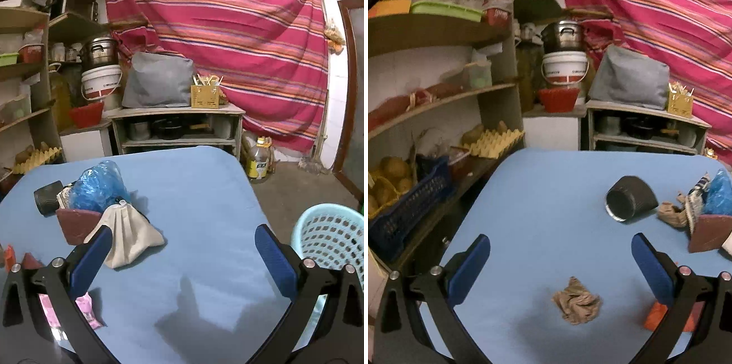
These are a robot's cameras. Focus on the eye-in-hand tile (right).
closest to cam between the brown wad at column 578, row 301 and point column 651, row 188? brown wad at column 578, row 301
depth of the orange scrap at column 657, row 313
Measure in cm. Just the number. 10.8
How much distance separates the camera from point column 576, row 96? Measure in cm. Just the number. 84.4
Can you estimate how far the orange scrap at column 657, row 313 is from the brown wad at column 578, row 301? Measure in cm. Just the number. 8.7
